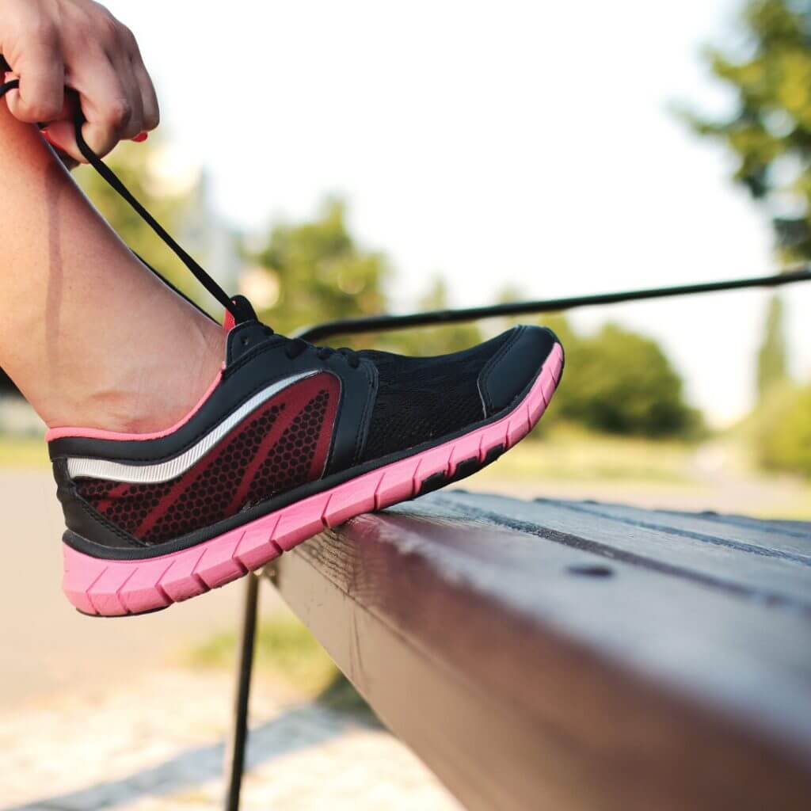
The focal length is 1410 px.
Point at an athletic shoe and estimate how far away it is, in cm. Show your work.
Position in the image: (281, 458)
Edge pixels: (66, 538), (561, 356)
Size in the image = √((561 − 66)² + (538 − 356)²) = 527 px
Real size ≈ 26.5 cm
Depth = focal length × real size / size in the image = 1410 × 26.5 / 527 = 70.9 cm
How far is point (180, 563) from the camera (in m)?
0.691
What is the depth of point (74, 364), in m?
0.716
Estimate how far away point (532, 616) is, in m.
0.429
